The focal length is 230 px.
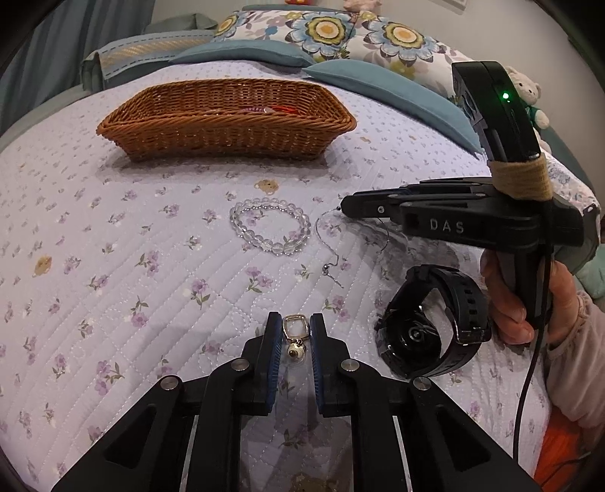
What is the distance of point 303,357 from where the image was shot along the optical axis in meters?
0.115

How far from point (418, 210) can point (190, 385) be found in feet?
0.421

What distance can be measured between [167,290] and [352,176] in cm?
21.8

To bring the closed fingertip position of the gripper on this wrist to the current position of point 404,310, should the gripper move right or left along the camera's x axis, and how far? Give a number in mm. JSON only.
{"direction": "right", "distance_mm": 69}

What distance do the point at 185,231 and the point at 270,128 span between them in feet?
0.409

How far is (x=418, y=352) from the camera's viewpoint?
0.376 feet

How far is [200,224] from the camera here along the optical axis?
162 millimetres

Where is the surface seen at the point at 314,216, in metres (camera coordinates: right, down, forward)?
(0.014, -0.036, 0.194)

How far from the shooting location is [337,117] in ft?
0.769

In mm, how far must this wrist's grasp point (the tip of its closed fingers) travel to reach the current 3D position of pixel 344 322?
29

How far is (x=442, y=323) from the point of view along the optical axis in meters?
0.143

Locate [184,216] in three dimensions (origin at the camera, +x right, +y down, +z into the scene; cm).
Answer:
(-8.7, -3.3, 16.3)

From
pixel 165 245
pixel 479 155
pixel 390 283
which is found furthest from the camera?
pixel 479 155

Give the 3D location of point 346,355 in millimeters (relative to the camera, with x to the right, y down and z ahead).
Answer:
(19, 38, 86)

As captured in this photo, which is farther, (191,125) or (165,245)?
(191,125)

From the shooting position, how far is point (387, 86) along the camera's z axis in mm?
542

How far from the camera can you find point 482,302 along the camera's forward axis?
0.084 m

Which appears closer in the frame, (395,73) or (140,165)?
(140,165)

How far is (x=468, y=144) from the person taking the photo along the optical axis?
1.675 feet

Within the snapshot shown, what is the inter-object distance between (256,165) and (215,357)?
192 millimetres

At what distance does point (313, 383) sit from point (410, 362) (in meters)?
0.056

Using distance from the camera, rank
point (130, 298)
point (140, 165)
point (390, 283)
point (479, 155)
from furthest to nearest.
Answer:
point (479, 155), point (140, 165), point (390, 283), point (130, 298)

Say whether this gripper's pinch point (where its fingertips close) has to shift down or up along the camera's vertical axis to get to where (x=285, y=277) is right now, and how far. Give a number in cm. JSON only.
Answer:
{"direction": "up", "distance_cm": 2.3}

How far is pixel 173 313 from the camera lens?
0.114 meters

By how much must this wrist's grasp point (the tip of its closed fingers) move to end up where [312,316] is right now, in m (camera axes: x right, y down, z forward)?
(0.008, -0.006, -0.015)

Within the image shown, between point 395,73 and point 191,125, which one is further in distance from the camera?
point 395,73

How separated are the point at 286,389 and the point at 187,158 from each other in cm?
23.9
